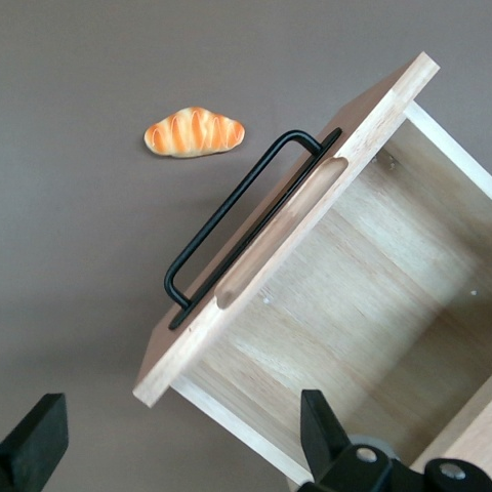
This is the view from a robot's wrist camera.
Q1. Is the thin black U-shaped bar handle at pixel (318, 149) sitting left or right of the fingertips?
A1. Relative to the gripper, the thin black U-shaped bar handle at pixel (318, 149) is on the right.

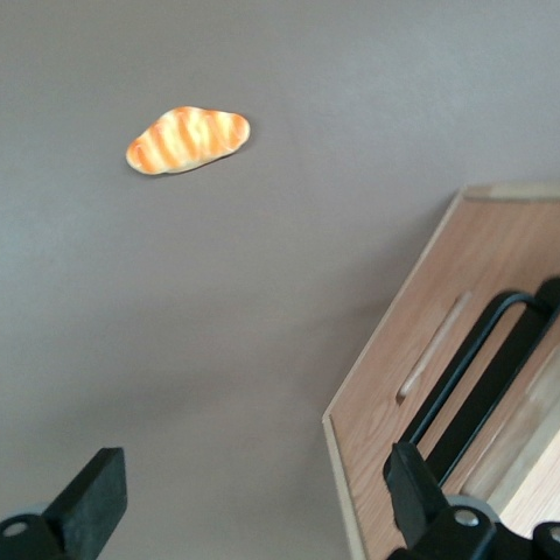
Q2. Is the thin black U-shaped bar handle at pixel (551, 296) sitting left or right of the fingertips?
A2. Relative to the gripper, the thin black U-shaped bar handle at pixel (551, 296) is on the right.

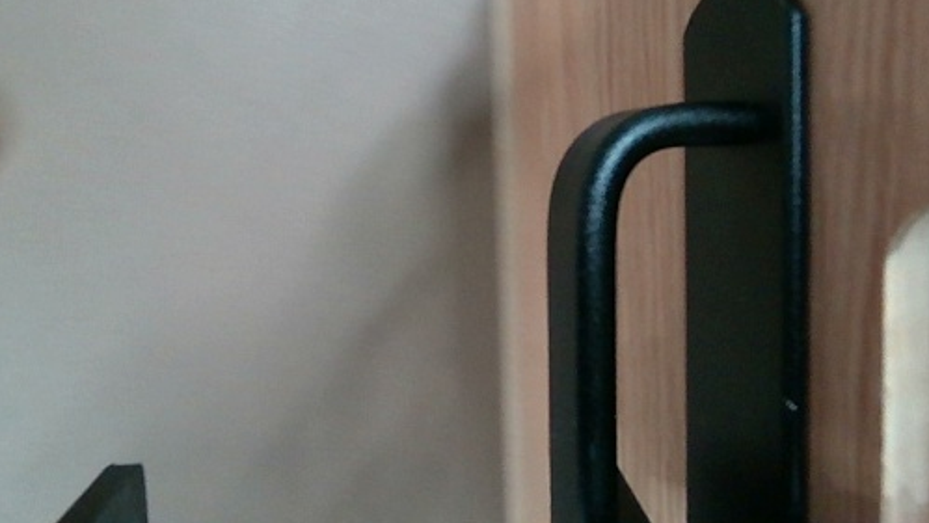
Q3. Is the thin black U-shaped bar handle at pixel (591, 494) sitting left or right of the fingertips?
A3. Relative to the gripper, the thin black U-shaped bar handle at pixel (591, 494) is on the right.

